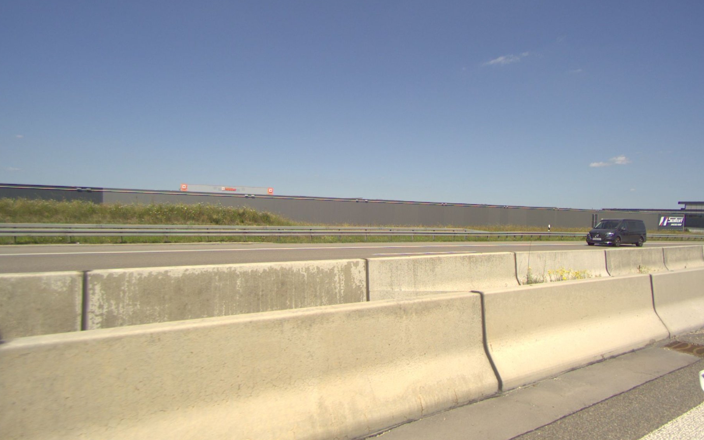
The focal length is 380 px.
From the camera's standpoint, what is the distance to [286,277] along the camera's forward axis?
511 centimetres

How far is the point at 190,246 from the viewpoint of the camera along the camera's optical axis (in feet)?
53.5

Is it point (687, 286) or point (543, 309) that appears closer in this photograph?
point (543, 309)

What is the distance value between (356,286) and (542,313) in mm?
2481

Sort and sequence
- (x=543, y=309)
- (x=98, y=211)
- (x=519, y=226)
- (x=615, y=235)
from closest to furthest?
(x=543, y=309) < (x=98, y=211) < (x=615, y=235) < (x=519, y=226)

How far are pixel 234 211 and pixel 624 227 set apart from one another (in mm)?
27668

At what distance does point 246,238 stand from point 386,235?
31.7 feet

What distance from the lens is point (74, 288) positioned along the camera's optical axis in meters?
3.85

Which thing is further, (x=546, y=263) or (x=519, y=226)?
(x=519, y=226)

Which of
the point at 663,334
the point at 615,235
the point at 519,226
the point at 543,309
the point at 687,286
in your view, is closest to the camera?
the point at 543,309

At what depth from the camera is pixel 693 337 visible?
16.9 feet

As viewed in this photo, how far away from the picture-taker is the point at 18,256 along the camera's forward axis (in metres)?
11.3

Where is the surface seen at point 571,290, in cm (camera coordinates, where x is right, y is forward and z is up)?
(256, 450, -79)

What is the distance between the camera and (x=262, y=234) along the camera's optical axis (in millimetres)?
22745

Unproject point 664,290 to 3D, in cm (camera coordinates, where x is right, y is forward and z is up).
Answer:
(460, 571, -100)

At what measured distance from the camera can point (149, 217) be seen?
2151cm

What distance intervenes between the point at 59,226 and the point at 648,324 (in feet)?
74.0

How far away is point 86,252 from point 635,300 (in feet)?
49.1

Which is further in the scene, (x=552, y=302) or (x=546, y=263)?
(x=546, y=263)

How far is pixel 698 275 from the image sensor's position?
6431 mm

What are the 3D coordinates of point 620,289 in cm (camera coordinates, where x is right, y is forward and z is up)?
(355, 511, -88)

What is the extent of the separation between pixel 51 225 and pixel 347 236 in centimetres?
1578

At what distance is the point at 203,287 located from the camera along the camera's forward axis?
4.49m
